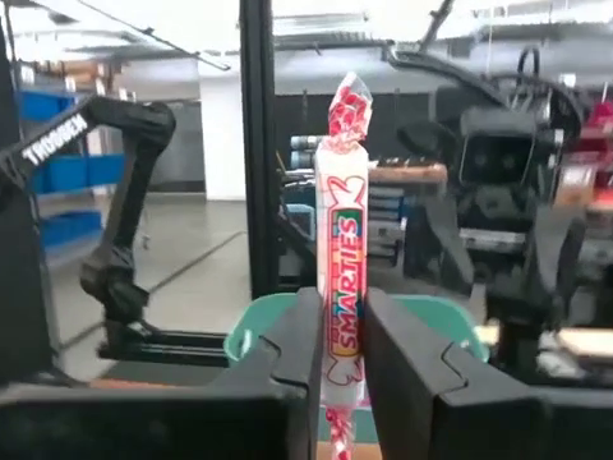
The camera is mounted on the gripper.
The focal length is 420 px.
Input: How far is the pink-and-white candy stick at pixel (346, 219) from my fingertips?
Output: 24 millimetres
